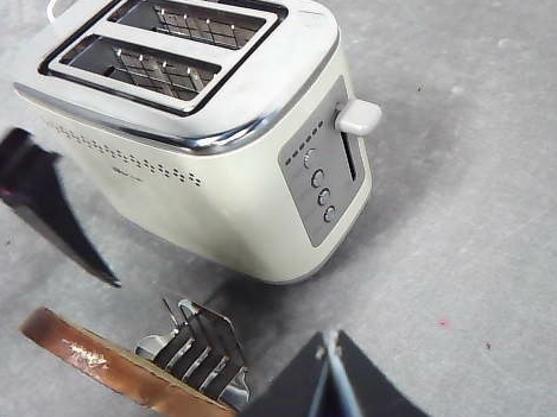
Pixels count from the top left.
How far is the bread at (118, 368) displaced sideways from the gripper fingers?
(1) left: 4.4 inches
(2) right: 4.4 inches

1

How far does the toaster at (201, 114) sit from the gripper fingertips?
(1) 44.5 inches
(2) 4.4 inches
(3) 20.6 inches
(4) 9.5 inches

4

What is the lateral distance, with direction, from the gripper tips to the lever at (360, 117)?
(1) right: 0.8 inches
(2) left: 0.8 inches

1

how much further does the gripper need to advance to be level with the rack at (196, 343)
(1) 16.7 inches
(2) 26.0 inches
(3) 10.7 inches
(4) 6.8 inches

3

Is the rack at (196, 343) positioned to the left or right of the gripper in this frame?
(1) left
(2) right

1

The lever at (360, 117) relative to the end effector axis, up/down, as seen from the wrist camera?

Up: 0.8 inches

I want to know how far the lever at (360, 117) is from the camera.
(1) 23.5 inches
(2) 14.3 inches

2

